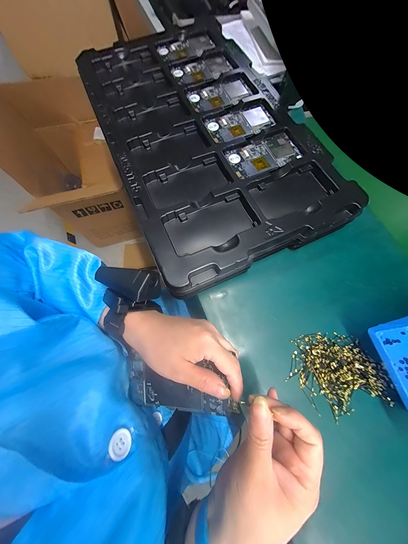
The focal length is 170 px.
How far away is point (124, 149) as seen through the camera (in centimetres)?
30.1

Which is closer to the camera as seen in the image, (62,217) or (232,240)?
(232,240)

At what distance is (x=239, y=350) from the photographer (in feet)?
0.809

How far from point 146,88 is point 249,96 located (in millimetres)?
220

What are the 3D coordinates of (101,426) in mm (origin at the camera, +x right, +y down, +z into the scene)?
(-85, 128, 141)

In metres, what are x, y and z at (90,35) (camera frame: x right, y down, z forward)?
(-0.510, -1.067, 0.772)

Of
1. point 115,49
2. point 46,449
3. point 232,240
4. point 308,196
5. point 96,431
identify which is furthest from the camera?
point 115,49

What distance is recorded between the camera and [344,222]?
27.6 centimetres

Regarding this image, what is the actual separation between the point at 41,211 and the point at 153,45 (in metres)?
0.696

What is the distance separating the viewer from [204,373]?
0.163m

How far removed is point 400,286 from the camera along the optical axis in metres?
0.279

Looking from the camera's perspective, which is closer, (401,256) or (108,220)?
(401,256)

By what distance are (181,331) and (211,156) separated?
29.2 centimetres

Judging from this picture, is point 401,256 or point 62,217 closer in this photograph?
point 401,256

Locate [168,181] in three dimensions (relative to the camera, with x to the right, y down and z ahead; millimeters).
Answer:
(-62, -157, 298)

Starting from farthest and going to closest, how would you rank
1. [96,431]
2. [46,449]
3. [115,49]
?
[115,49], [96,431], [46,449]

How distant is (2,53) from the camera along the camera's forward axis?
0.737m

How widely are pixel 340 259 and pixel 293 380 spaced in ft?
0.690

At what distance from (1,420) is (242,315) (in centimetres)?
24.2

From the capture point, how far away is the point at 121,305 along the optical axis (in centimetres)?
17.4

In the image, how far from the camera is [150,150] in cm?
32.0

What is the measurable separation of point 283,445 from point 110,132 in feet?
1.606

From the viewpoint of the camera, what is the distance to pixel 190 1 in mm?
426
